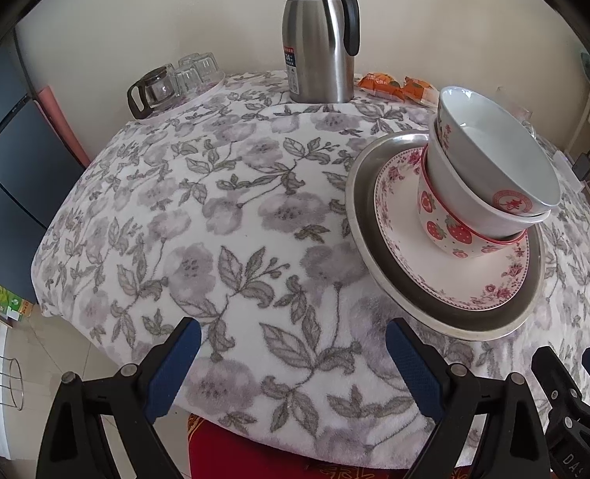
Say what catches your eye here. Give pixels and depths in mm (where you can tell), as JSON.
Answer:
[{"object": "glass pot", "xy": [157, 89]}, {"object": "strawberry bowl", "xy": [445, 227], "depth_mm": 156}, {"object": "steel thermos jug", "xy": [318, 43]}, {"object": "pink-flowered plate", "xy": [410, 255], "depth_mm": 196}, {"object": "white bowl", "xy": [457, 180], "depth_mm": 120}, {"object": "metal plate", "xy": [375, 235], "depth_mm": 185}]

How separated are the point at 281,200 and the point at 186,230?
4.82 inches

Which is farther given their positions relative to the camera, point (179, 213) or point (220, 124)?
point (220, 124)

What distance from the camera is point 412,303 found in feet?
0.502

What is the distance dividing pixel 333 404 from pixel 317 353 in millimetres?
48

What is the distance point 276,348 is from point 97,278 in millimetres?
275

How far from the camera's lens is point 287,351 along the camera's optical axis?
194 mm

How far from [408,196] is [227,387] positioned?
258 mm

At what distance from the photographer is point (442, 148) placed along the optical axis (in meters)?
0.130

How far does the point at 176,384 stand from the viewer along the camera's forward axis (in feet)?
0.244

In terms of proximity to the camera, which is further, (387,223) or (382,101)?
(382,101)

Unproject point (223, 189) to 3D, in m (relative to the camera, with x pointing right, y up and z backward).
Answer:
(-0.093, 0.066, -0.302)

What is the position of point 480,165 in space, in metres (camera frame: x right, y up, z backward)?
(0.102, 0.043, -0.099)

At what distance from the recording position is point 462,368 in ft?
0.206

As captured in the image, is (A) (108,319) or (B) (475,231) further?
(A) (108,319)

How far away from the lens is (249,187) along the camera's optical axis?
29.9cm

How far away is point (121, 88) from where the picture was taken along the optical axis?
627 mm

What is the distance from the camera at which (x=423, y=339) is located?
0.604ft
